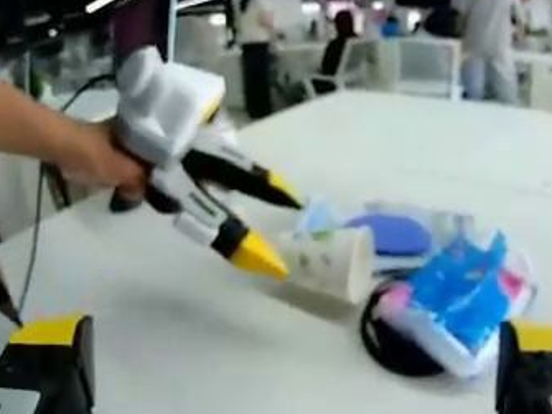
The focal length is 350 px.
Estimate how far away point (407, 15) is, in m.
3.164
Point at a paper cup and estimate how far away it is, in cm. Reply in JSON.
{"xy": [330, 263], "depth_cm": 29.0}
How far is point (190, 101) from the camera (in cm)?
23.1
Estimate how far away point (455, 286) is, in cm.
26.2
